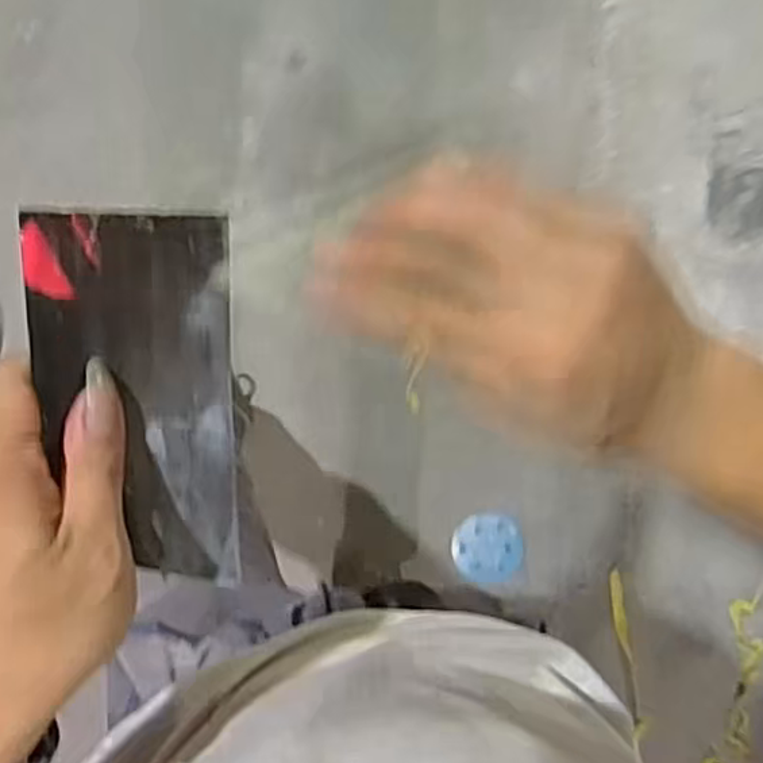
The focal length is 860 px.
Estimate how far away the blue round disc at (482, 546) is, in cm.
146.3
